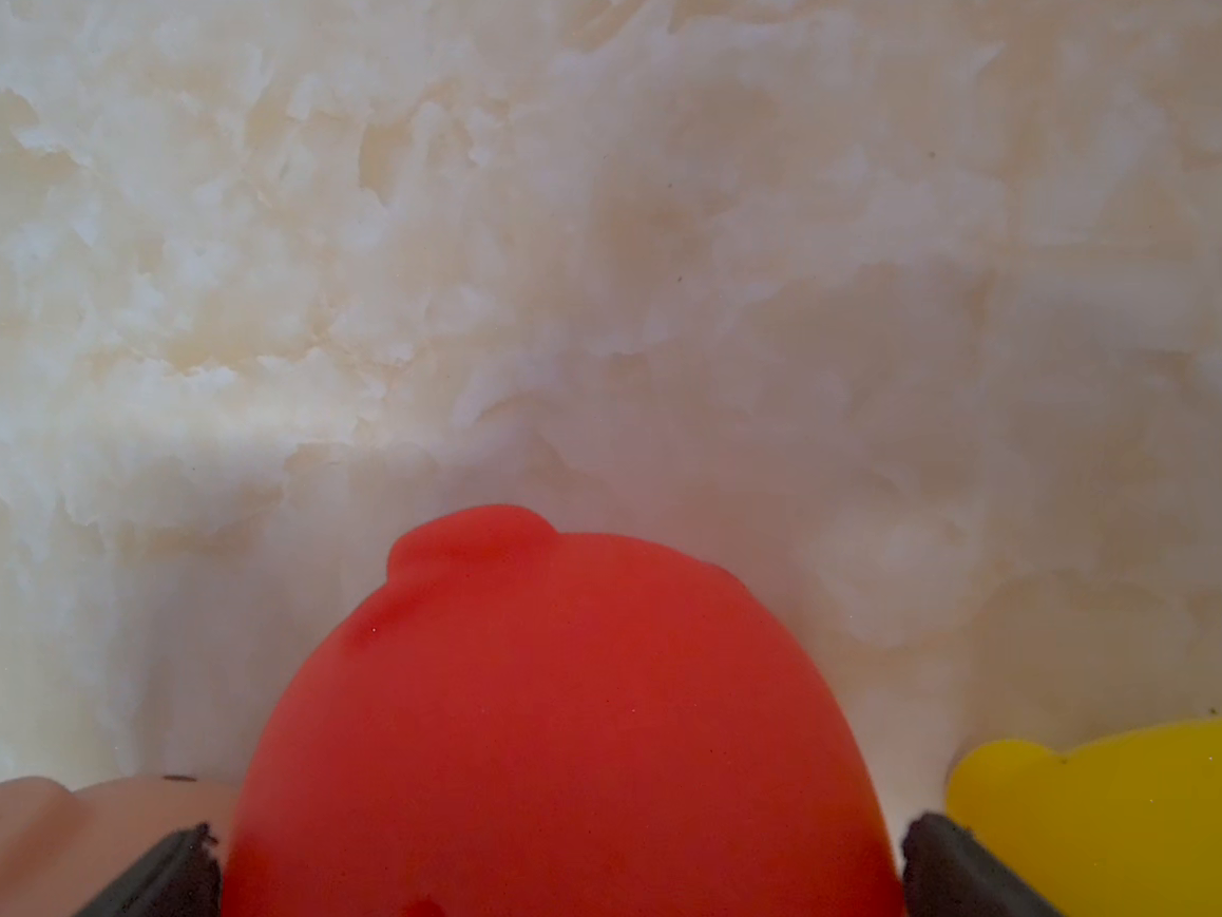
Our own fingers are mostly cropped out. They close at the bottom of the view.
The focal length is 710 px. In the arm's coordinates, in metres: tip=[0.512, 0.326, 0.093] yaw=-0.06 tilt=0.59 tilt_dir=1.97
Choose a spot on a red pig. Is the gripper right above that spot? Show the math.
Red pig: at (558, 786)
Where the gripper would land: (561, 867)
Gap right in the picture ≈ 0.004 m
Gap up in the picture ≈ 0.015 m
Picture right, in the arm's axes = (cos(yaw), sin(yaw)) = (cos(-0.06), sin(-0.06)) = (0.998, -0.060)
Picture up, in the arm's axes = (-sin(yaw), cos(yaw)) = (0.060, 0.998)
Move = gap right × picture right + gap up × picture up = 0.004 × (0.998, -0.060) + 0.015 × (0.060, 0.998) = (0.005, 0.015) m
Target = tip + move = (0.512, 0.326) + (0.005, 0.015) = (0.517, 0.341) m
Distance to move = √(0.005² + 0.015²) = 0.016 m
Lined up (within 0.02 m)? 0.016 < 0.02, so yes
